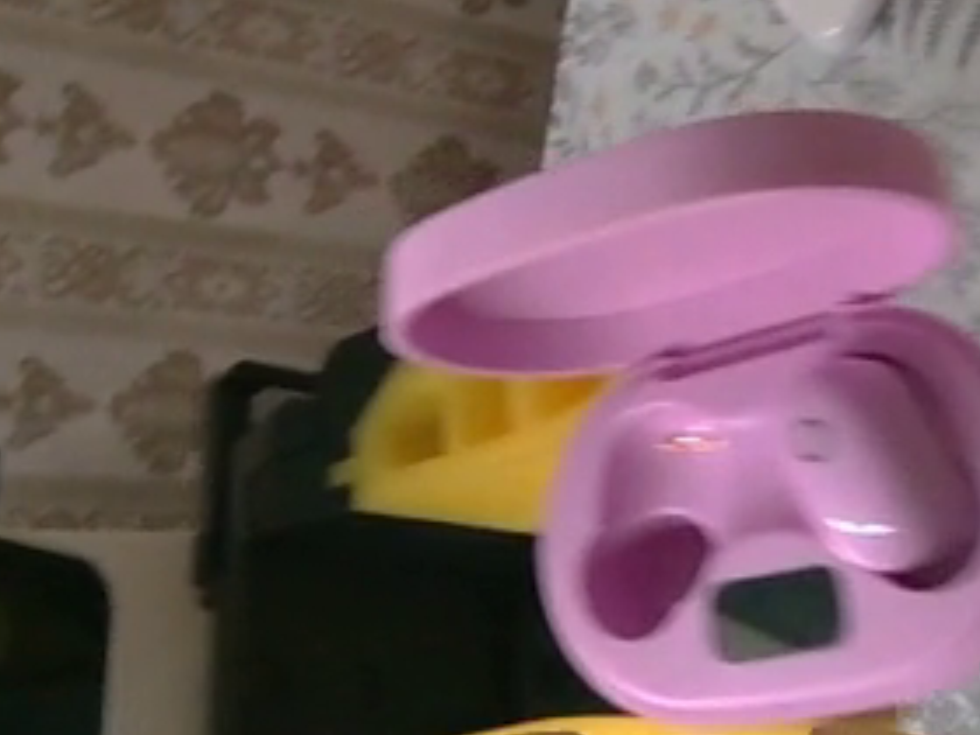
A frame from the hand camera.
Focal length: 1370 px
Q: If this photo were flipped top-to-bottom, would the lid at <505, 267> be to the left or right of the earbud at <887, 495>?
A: Left
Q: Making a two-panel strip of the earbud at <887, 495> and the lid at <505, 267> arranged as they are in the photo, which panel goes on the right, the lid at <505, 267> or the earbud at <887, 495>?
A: The earbud
